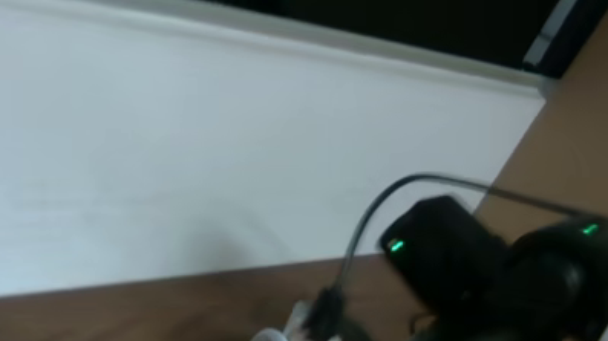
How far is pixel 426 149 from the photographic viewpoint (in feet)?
2.81

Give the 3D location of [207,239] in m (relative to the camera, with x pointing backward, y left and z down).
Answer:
(-0.705, 0.140, 0.099)

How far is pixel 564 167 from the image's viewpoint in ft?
3.03

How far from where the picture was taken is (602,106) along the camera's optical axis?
2.871 feet

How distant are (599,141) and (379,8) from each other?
457 mm

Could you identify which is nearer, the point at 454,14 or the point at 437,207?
the point at 437,207

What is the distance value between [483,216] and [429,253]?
0.75 meters

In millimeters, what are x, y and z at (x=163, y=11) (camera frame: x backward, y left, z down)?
(-502, 142, -159)

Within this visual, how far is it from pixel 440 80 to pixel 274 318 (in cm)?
43.3

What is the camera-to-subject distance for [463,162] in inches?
37.15

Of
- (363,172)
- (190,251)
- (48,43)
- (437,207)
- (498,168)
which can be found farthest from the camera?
(498,168)

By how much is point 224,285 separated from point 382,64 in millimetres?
390

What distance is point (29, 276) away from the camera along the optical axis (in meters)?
0.58

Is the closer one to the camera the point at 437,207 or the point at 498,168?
the point at 437,207

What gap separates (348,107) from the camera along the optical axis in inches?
27.71

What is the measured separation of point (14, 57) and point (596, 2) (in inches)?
34.86

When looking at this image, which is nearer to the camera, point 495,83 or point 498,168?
point 495,83

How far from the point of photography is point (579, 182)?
902 mm

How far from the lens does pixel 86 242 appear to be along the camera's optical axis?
0.59m

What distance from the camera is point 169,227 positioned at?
2.140 feet

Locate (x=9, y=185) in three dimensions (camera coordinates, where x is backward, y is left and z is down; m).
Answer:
(-0.502, 0.309, 0.016)

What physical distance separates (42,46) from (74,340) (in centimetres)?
33.7

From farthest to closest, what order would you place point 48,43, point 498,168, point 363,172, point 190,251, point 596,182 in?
point 498,168, point 596,182, point 363,172, point 190,251, point 48,43
